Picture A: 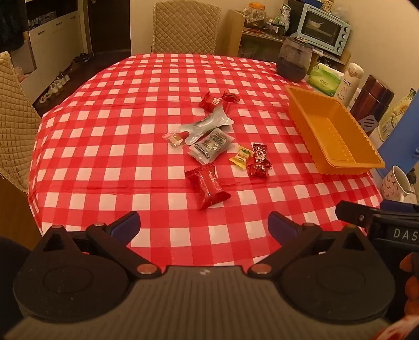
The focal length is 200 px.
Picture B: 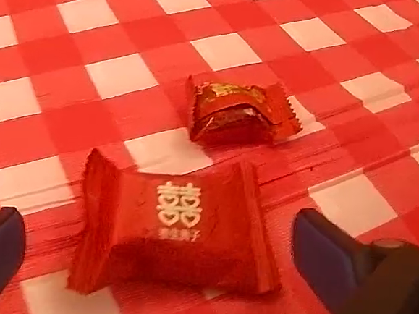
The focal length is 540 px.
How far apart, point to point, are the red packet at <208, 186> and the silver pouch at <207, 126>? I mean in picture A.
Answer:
Estimated: 141 millimeters.
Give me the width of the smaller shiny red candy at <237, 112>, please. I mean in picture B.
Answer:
roughly 24 millimeters
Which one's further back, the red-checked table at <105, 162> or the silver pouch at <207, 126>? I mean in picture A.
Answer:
The silver pouch is the more distant one.
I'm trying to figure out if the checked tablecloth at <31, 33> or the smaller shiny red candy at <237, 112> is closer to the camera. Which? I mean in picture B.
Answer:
It looks like the smaller shiny red candy is nearer.
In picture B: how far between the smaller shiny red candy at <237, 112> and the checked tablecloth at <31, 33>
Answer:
The distance is about 122 millimeters.
